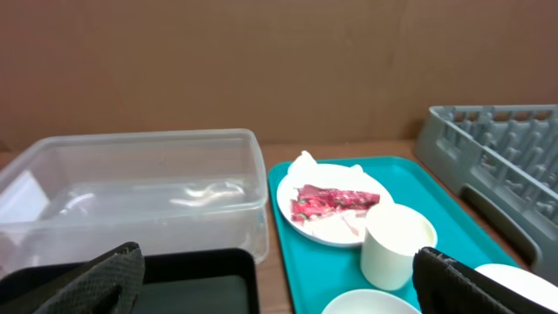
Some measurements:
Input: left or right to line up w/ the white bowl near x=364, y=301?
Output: Right, I think.
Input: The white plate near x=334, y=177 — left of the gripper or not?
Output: no
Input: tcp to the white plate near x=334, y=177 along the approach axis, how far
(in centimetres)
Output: Roughly 36.8 centimetres ahead of the tips.
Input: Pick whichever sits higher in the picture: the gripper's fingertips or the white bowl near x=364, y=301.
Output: The gripper's fingertips are higher in the picture.
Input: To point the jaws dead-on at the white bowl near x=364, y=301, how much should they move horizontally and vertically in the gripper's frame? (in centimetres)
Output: Go 9.0 centimetres right and 19.3 centimetres down.
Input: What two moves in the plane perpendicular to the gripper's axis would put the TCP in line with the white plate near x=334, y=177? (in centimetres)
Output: Move 9.6 centimetres right and 18.1 centimetres down.
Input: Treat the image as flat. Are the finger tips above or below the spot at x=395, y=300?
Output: In the image, the finger tips are above the spot at x=395, y=300.
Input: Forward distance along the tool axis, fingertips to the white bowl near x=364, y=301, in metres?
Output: 0.129 metres in the pointing direction.
